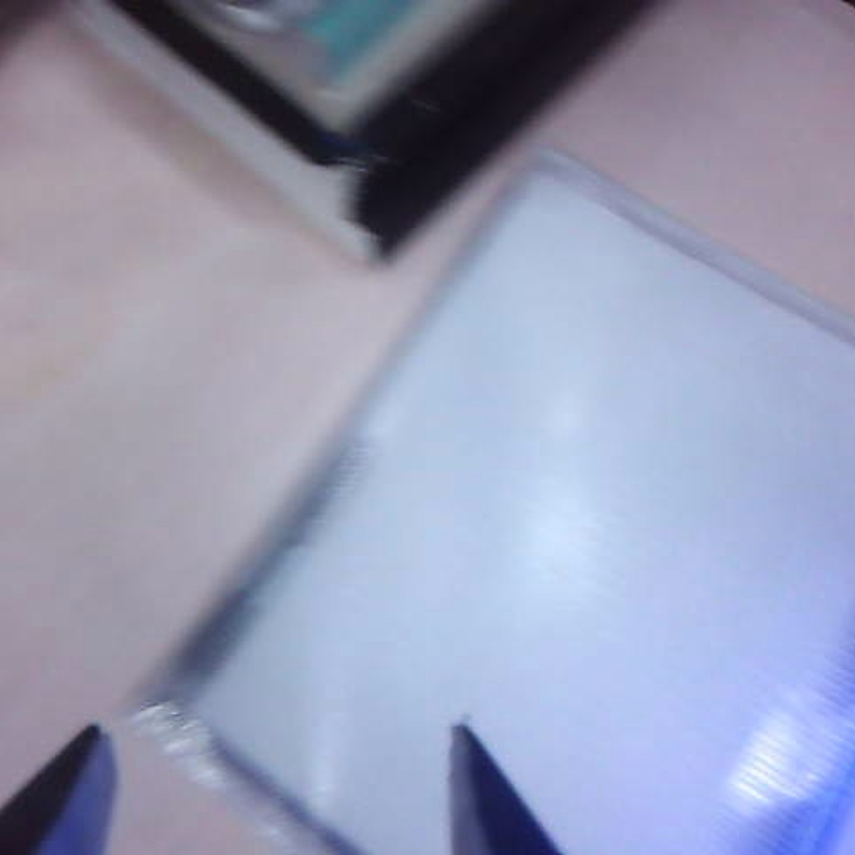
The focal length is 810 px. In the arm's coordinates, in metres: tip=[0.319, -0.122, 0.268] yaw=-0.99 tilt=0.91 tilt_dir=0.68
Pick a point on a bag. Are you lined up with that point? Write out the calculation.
Bag: at (608, 501)
Spot straight below the gripper: (395, 769)
Offset right in the picture ≈ 0.090 m
Offset up in the picture ≈ 0.107 m
Picture right, in the arm's axes = (cos(yaw), sin(yaw)) = (cos(-0.99), sin(-0.99)) = (0.549, -0.836)
Picture up, in the arm's axes = (-sin(yaw), cos(yaw)) = (0.836, 0.549)
Move = offset right × picture right + offset up × picture up = 0.090 × (0.549, -0.836) + 0.107 × (0.836, 0.549) = (0.139, -0.016) m
New position = tip + move = (0.319, -0.122) + (0.139, -0.016) = (0.458, -0.138) m
Length of the move = √(0.139² + (-0.016)²) = 0.140 m
Lined up (within 0.02 m)? 0.140 ≥ 0.02, so no
